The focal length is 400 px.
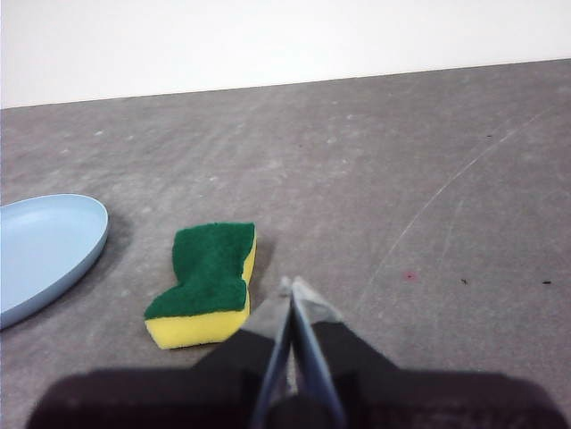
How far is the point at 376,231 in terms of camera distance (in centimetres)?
35.2

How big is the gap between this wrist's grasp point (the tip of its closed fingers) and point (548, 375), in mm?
179

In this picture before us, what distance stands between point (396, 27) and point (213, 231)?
0.548 m

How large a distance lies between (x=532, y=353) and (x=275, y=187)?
286 mm

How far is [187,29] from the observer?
29.92 inches

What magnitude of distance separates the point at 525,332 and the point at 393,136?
0.311m

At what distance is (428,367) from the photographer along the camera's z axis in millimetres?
237

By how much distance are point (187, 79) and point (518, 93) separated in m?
0.597

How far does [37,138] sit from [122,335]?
22.84 inches

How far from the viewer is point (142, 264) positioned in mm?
363

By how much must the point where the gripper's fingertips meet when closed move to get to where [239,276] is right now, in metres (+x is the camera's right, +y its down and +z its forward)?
(-0.039, 0.021, 0.163)

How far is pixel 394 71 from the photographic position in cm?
73.2

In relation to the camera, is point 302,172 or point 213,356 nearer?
point 213,356

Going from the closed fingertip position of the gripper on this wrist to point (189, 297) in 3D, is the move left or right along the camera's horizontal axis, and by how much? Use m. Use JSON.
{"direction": "left", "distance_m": 0.068}

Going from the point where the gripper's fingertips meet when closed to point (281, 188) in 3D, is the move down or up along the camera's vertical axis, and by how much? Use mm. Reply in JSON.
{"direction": "up", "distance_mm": 54}

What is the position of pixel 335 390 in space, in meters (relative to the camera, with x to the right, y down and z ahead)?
(0.008, 0.032, 0.073)

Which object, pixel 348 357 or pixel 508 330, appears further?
pixel 508 330

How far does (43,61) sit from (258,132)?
593 mm

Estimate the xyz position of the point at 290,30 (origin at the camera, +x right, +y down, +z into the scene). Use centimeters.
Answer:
(-0.4, -32.8, 72.7)

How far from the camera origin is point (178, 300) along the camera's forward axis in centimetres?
26.8

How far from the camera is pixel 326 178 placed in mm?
444

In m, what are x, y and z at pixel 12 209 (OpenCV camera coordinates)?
(-0.306, -0.004, 0.442)

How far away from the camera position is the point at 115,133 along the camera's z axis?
678mm

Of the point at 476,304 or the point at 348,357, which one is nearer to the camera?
the point at 348,357

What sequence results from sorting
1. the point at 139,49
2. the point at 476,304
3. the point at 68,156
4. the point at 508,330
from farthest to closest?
the point at 139,49
the point at 68,156
the point at 476,304
the point at 508,330

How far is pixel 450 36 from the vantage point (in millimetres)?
680

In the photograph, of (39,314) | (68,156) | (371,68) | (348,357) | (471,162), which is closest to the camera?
(348,357)
